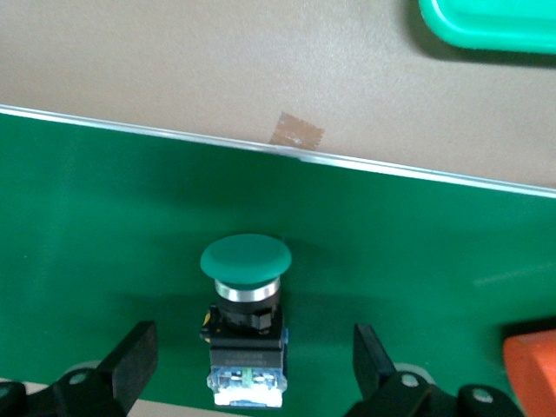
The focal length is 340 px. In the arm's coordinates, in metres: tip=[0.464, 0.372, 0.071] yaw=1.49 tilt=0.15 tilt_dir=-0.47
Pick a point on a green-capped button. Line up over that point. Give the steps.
Green-capped button: at (247, 304)
Spot straight below the gripper: (258, 332)
Gap right in the image ~ -0.002 m
Gap up in the image ~ 0.025 m
Image right, in the arm's axes = (cos(yaw), sin(yaw)) = (cos(1.49), sin(1.49)) = (0.081, 0.997)
Image up, in the arm's axes = (-sin(yaw), cos(yaw)) = (-0.997, 0.081)
Move = gap right * image right + gap up * image up = -0.002 * (0.081, 0.997) + 0.025 * (-0.997, 0.081) = (-0.025, 0.000) m
New position = tip + move = (0.464, 0.372) + (-0.025, 0.000) = (0.439, 0.372) m
Distance to move = sqrt((-0.025)**2 + 0.000**2) = 0.025 m
Lined up to begin with (within 0.02 m)? 0.025 >= 0.02, so no
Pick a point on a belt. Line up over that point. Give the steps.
Belt: at (88, 261)
Spot straight below the gripper: (258, 332)
Gap right in the image ~ -0.085 m
Gap up in the image ~ 0.034 m
Image right, in the arm's axes = (cos(yaw), sin(yaw)) = (cos(1.49), sin(1.49)) = (0.081, 0.997)
Image up, in the arm's axes = (-sin(yaw), cos(yaw)) = (-0.997, 0.081)
Move = gap right * image right + gap up * image up = -0.085 * (0.081, 0.997) + 0.034 * (-0.997, 0.081) = (-0.041, -0.082) m
New position = tip + move = (0.464, 0.372) + (-0.041, -0.082) = (0.423, 0.290) m
Distance to move = sqrt((-0.041)**2 + (-0.082)**2) = 0.092 m
Lined up to begin with (within 0.02 m)? 0.092 >= 0.02, so no
